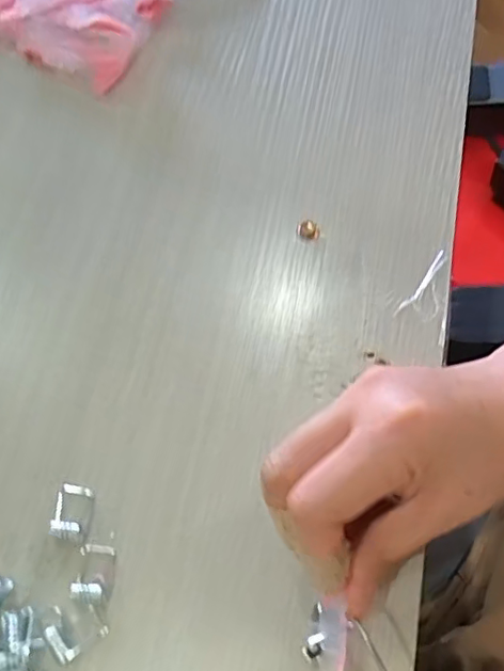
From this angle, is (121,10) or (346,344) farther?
(121,10)

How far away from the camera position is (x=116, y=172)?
37.2 centimetres

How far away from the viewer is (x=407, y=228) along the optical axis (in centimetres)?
31.7

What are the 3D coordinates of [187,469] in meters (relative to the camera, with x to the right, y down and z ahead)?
(-0.028, 0.061, 0.276)

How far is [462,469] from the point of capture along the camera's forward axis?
0.667 ft

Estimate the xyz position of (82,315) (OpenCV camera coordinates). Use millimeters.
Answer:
(-82, -7, 327)

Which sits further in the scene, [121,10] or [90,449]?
[121,10]

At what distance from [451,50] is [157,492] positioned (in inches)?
11.53

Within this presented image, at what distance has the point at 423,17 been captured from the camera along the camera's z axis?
15.28 inches

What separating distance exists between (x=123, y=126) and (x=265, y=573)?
26.9 centimetres

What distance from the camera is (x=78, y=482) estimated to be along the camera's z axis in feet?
0.944

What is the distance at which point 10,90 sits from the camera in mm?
416

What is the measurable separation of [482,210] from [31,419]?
522 millimetres

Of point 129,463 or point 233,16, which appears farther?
point 233,16

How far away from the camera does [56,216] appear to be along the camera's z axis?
1.194 ft

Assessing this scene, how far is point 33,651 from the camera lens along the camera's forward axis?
251 millimetres

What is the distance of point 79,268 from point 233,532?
0.163 m

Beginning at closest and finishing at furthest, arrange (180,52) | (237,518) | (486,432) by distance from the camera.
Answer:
1. (486,432)
2. (237,518)
3. (180,52)

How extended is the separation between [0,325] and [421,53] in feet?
0.914

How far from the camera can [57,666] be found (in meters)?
0.248

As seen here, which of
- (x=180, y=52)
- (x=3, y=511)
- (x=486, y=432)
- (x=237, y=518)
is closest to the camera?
(x=486, y=432)

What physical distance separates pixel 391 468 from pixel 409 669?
92 millimetres

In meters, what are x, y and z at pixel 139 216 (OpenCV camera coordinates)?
(-0.057, -0.061, 0.355)
